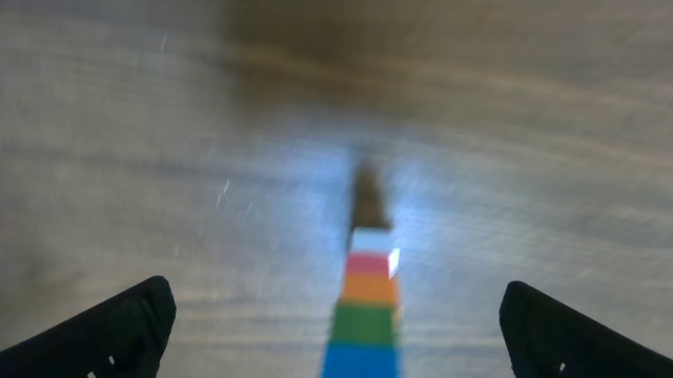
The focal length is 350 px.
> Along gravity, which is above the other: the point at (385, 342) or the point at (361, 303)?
point at (385, 342)
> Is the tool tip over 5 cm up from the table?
yep
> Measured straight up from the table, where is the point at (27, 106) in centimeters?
0.0
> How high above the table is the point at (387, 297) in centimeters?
7.0
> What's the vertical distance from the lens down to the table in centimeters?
19.9
